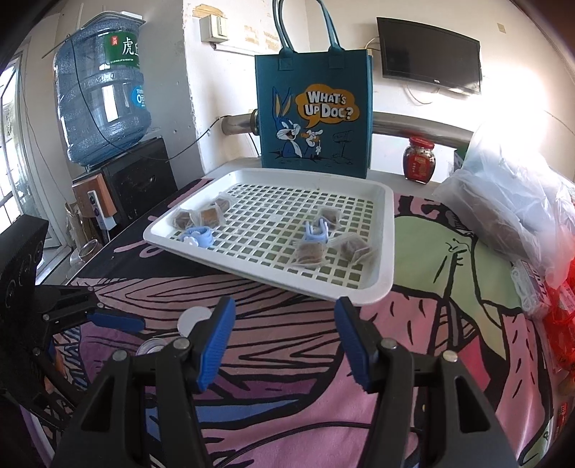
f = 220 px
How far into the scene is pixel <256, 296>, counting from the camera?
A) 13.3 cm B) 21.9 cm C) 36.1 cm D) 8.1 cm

B)

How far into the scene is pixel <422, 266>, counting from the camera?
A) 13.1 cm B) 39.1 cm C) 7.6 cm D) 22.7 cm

D)

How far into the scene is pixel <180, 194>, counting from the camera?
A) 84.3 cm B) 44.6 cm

B)

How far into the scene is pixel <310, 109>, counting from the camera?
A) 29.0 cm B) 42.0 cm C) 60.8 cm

B)

